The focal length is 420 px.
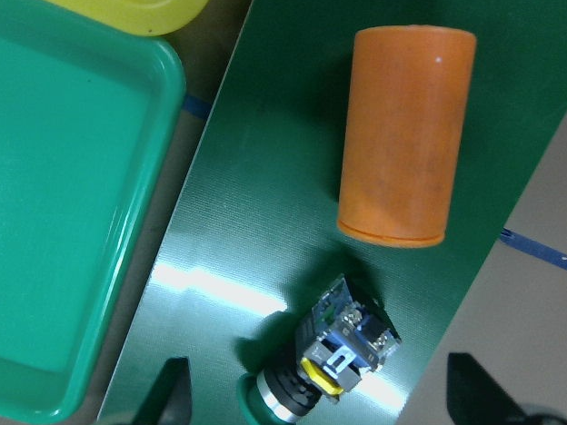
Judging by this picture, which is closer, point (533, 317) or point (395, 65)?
point (395, 65)

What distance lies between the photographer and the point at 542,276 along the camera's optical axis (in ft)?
0.953

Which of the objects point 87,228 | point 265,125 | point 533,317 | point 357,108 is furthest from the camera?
point 533,317

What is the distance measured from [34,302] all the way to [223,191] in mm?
167

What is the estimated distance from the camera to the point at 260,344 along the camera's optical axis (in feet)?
0.705

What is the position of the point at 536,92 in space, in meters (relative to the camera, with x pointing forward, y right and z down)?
(0.189, 0.114, -0.054)

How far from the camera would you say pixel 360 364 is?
0.179 m

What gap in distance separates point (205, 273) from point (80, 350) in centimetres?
11.6

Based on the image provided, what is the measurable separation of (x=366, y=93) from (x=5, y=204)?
224mm

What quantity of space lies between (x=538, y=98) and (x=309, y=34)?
0.352 feet

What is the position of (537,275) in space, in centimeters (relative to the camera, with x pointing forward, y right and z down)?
(29.0, 17.5, 4.4)

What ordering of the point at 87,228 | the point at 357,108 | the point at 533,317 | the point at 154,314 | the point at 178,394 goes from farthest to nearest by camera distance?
the point at 533,317 > the point at 87,228 > the point at 154,314 > the point at 357,108 > the point at 178,394

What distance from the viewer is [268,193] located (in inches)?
7.70

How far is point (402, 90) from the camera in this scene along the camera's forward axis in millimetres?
149

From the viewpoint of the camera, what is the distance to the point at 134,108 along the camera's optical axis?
0.245 metres

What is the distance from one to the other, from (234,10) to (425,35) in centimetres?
13.1

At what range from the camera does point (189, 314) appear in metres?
0.209

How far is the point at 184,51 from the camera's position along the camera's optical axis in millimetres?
240

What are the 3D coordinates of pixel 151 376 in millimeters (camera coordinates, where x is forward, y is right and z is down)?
(217, -68, 84)

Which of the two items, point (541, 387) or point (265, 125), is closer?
point (265, 125)

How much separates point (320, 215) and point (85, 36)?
6.18 inches

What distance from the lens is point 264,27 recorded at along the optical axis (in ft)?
0.583

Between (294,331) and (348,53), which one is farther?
(294,331)
